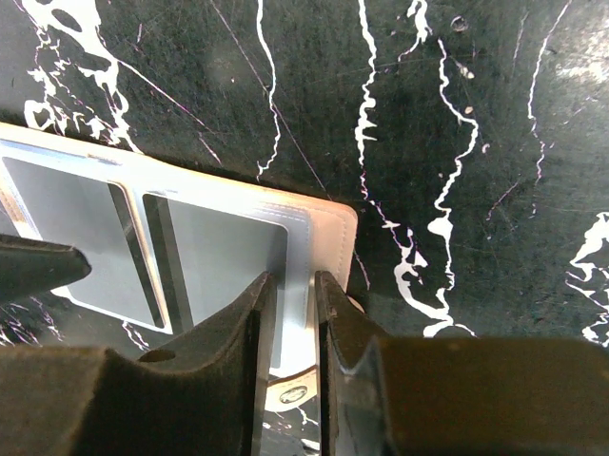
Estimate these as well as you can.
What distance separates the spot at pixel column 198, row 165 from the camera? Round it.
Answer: ~14 cm
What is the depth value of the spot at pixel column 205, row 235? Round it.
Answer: ~15 cm
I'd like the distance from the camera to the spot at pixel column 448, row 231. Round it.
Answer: ~12 cm
